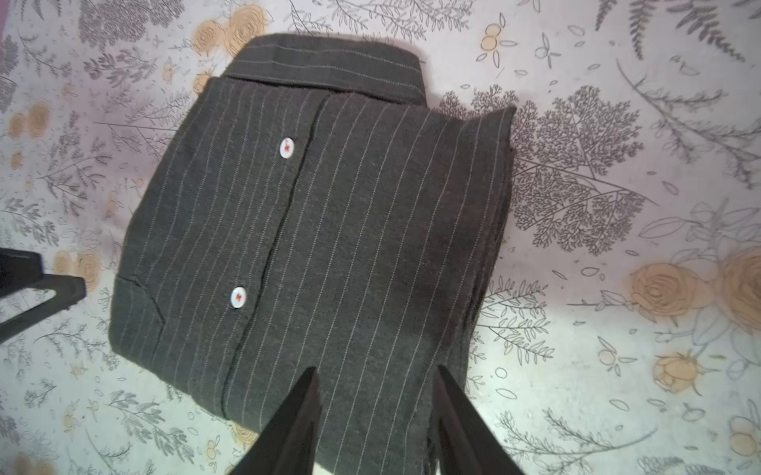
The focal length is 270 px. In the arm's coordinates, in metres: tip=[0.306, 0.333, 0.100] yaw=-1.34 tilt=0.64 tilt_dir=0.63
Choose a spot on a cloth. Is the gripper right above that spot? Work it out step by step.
Cloth: pixel (355, 231)
Going straight down, the gripper lands at: (398, 346)
Gap right in the image ≈ -0.022 m
Gap up in the image ≈ 0.055 m
Image right, in the arm's axes = (cos(yaw), sin(yaw)) = (cos(-1.34), sin(-1.34)) = (0.229, -0.973)
Image up, in the arm's axes = (-sin(yaw), cos(yaw)) = (0.973, 0.229)
Move = gap right · image right + gap up · image up = -0.022 · (0.229, -0.973) + 0.055 · (0.973, 0.229) = (0.048, 0.034) m
Goal = tip + move = (0.306, 0.333) + (0.048, 0.034) = (0.354, 0.367) m
Distance to move = √(0.048² + 0.034²) = 0.059 m
Lined up (within 0.02 m)? 0.059 ≥ 0.02, so no
